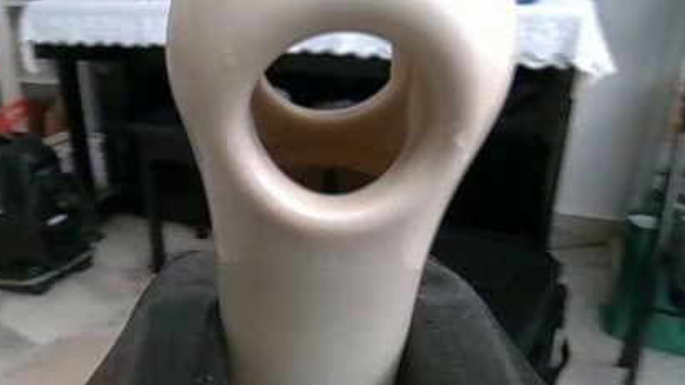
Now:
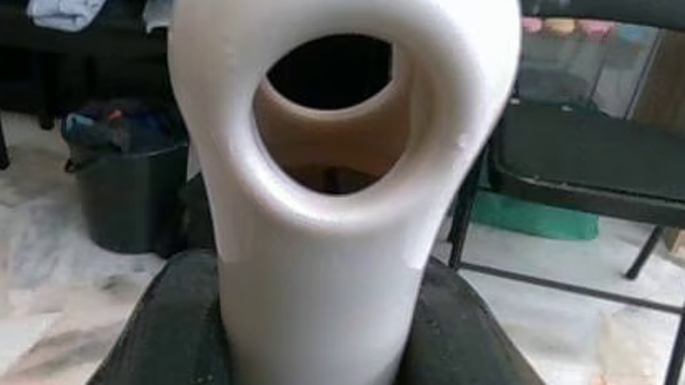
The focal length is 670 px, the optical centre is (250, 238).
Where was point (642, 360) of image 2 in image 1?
out of view
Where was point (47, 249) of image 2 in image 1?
hidden
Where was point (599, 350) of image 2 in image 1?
out of view
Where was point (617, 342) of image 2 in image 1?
out of view
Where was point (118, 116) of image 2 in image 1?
hidden
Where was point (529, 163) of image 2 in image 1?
out of view
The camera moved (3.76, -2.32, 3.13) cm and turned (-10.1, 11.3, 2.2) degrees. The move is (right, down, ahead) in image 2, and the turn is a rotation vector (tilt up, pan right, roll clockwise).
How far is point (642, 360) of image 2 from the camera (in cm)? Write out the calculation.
Match in image 1: out of view, so can't triangulate
Estimated depth ≈ 123.6 cm
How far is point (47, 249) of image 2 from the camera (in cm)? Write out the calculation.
Match in image 1: hidden, so can't triangulate
Estimated depth ≈ 140.1 cm
